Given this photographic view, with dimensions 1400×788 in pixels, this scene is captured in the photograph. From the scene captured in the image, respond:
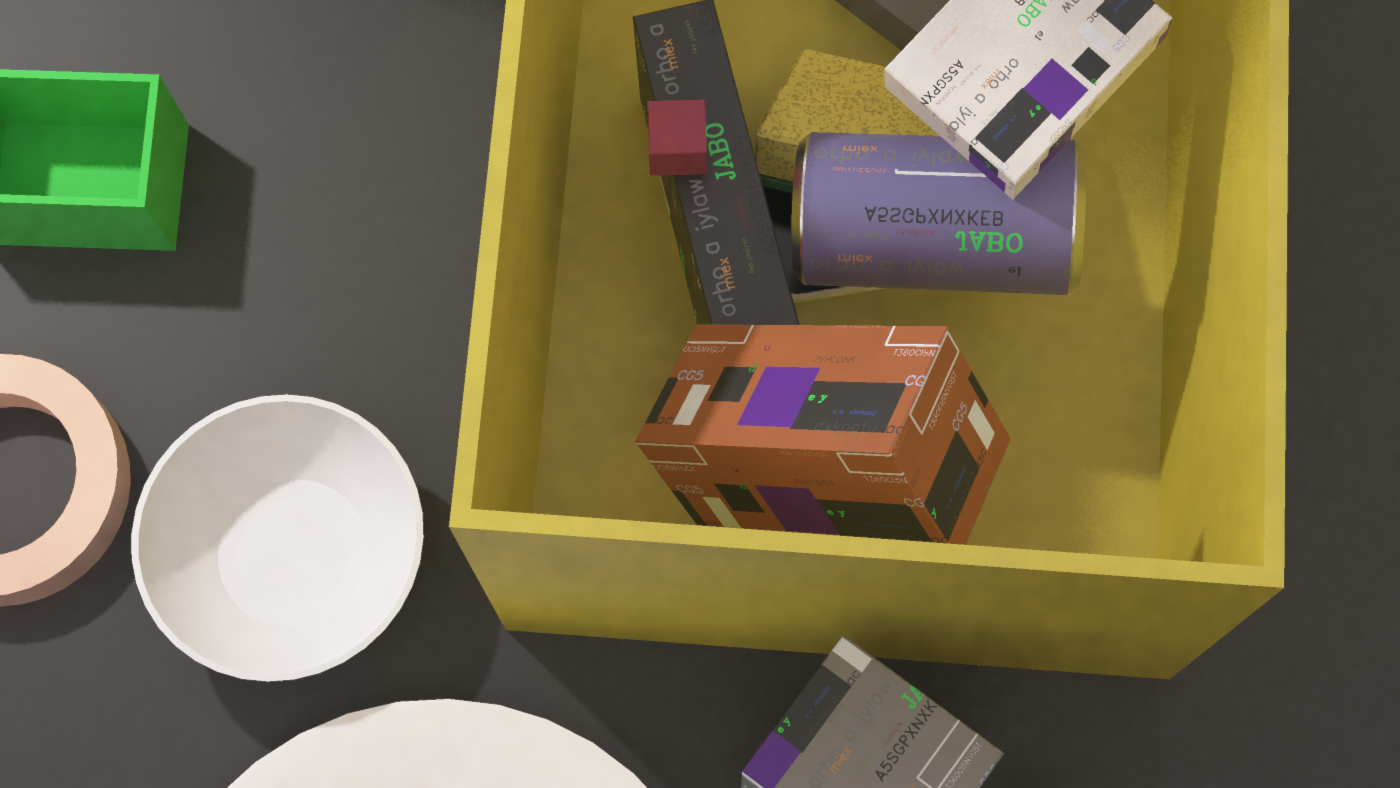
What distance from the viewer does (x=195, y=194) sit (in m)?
1.097

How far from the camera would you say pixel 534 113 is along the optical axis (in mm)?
942

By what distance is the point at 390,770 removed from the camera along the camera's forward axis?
1.009 m

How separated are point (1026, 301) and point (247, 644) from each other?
1.284 feet

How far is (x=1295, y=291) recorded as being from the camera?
107.7 cm

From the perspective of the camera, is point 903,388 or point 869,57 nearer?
point 903,388

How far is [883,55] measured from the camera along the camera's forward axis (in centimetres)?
110.8

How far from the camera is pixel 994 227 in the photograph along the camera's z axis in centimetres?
95.0

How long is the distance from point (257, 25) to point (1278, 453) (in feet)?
1.817

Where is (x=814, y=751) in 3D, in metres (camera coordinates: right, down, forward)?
(0.045, 0.141, 0.902)

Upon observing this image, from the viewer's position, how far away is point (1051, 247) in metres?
0.949

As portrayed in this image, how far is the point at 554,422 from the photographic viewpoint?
1061 mm

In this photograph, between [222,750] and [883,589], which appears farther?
[222,750]

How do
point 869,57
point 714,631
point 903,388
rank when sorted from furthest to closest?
point 869,57, point 714,631, point 903,388

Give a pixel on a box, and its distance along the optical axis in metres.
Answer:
(1021, 75), 0.928 metres

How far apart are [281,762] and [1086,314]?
421 mm

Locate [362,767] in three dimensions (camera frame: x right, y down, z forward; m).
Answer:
(-0.149, 0.165, 1.009)

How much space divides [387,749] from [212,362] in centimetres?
20.5
